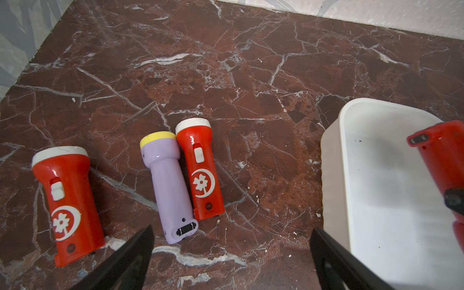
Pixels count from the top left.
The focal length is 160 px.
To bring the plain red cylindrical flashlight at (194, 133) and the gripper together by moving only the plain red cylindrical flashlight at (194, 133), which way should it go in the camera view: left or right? right
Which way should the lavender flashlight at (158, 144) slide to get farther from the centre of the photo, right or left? left
